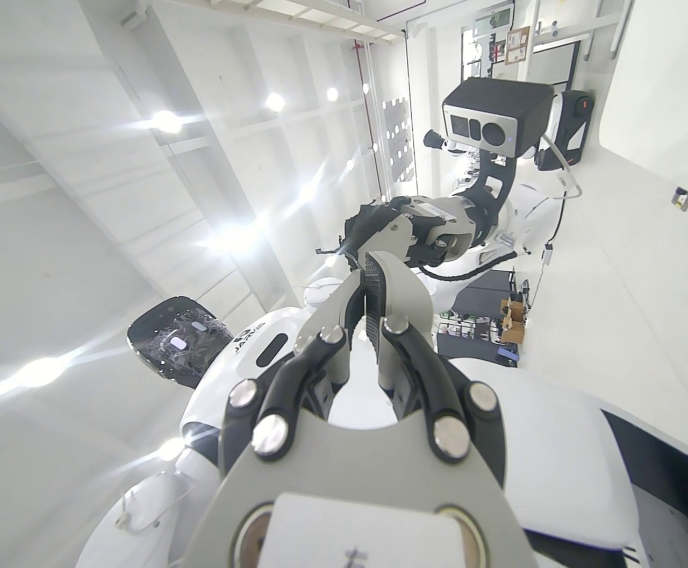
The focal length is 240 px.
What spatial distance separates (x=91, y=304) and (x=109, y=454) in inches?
84.56

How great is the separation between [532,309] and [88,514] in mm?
6885

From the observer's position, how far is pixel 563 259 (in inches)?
102.30

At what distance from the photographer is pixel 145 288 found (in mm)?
3734

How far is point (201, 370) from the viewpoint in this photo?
0.534m

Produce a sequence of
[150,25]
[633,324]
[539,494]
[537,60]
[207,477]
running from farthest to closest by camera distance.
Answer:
1. [150,25]
2. [537,60]
3. [633,324]
4. [207,477]
5. [539,494]

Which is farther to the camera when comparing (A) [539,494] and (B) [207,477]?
(B) [207,477]

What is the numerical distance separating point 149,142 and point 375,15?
615.4 cm

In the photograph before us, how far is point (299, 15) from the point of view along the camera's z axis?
4.810 m

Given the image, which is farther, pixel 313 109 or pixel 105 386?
pixel 313 109

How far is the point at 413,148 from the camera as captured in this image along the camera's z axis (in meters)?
7.422

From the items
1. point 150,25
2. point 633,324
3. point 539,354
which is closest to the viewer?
point 633,324

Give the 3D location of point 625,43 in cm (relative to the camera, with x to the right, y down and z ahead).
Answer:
(43.2, -36.8, 39.2)

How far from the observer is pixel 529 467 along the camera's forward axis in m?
0.249

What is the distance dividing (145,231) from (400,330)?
5016 millimetres

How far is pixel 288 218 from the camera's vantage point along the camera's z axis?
5479 mm

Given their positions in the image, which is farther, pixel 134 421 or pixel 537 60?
pixel 134 421

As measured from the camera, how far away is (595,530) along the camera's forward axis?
0.674 feet

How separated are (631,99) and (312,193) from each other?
598.3cm

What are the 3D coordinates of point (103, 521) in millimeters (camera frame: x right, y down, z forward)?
(-350, 342, 314)

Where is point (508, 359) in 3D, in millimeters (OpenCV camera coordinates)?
(2622, 1696, 4348)

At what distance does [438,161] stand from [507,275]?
4223 mm

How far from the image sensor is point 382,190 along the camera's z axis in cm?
806.6
